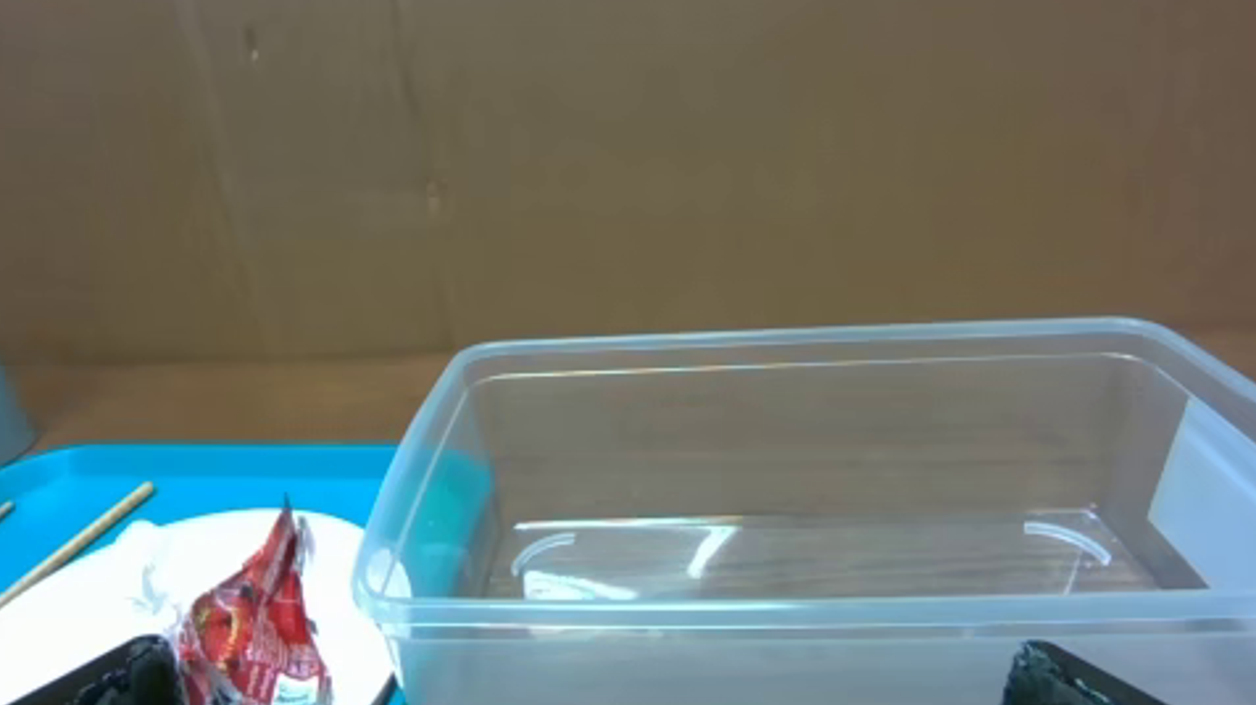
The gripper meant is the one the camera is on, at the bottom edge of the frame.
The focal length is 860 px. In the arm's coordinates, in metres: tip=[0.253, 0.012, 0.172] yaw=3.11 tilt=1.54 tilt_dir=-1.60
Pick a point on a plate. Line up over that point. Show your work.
Plate: at (82, 611)
Spot straight below the gripper: below the picture
Offset right in the picture ≈ -0.239 m
Offset up in the picture ≈ 0.220 m
Picture right, in the arm's axes = (cos(yaw), sin(yaw)) = (cos(3.11), sin(3.11)) = (-1.000, 0.032)
Picture up, in the arm's axes = (-sin(yaw), cos(yaw)) = (-0.032, -1.000)
Move = offset right × picture right + offset up × picture up = -0.239 × (-1.000, 0.032) + 0.220 × (-0.032, -1.000) = (0.232, -0.228) m
Target = tip + move = (0.253, 0.012) + (0.232, -0.228) = (0.485, -0.216) m
Distance to move = √(0.232² + (-0.228)²) = 0.325 m
Lined up before the move (within 0.02 m)? 0.325 ≥ 0.02, so no
